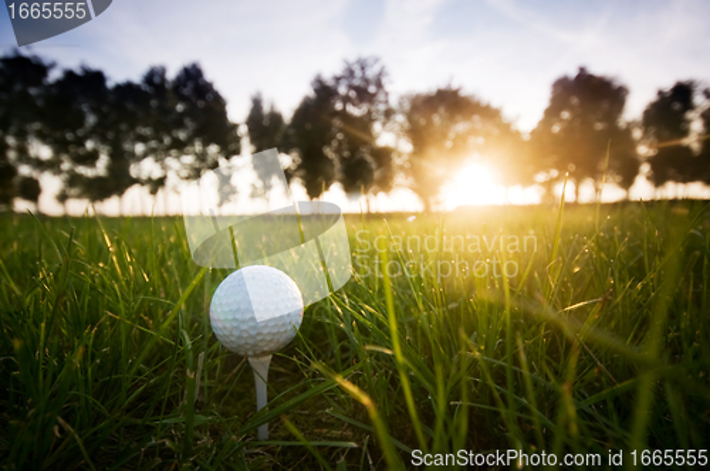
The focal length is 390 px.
depth reading for the spot at pixel <281, 329>: 17.5 centimetres
depth reading for the white golf tee at <260, 388>: 17.3 centimetres
depth reading for the white golf ball at <256, 311>: 17.3 centimetres
depth reading for the spot at pixel <250, 334>: 16.9 centimetres
